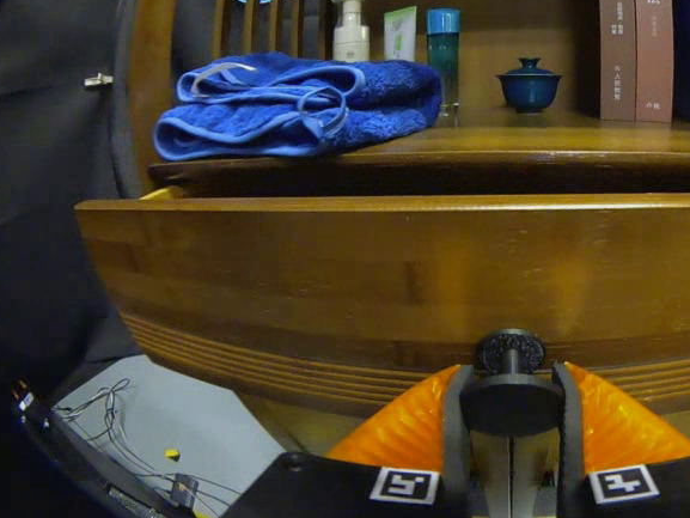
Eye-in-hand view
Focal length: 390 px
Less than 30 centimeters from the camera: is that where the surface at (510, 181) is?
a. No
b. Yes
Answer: b
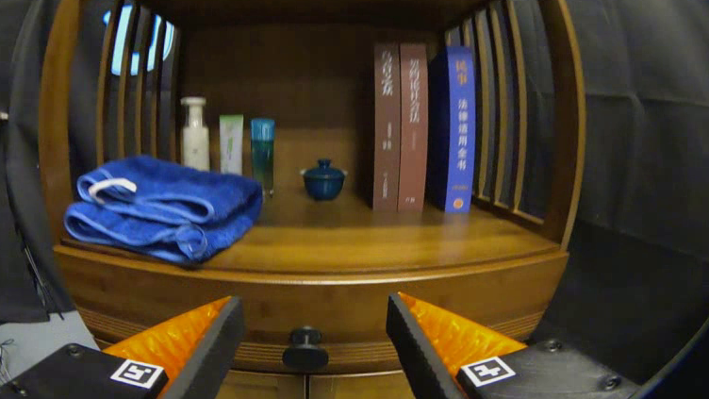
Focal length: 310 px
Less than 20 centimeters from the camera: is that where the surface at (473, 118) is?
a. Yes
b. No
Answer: b
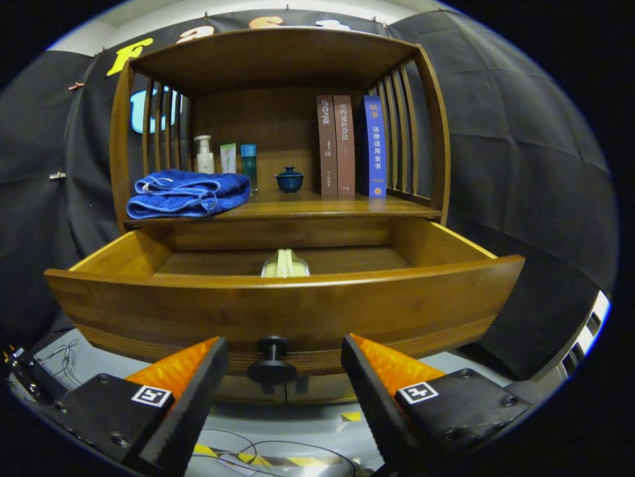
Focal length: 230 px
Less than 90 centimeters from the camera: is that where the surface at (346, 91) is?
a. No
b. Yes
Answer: b
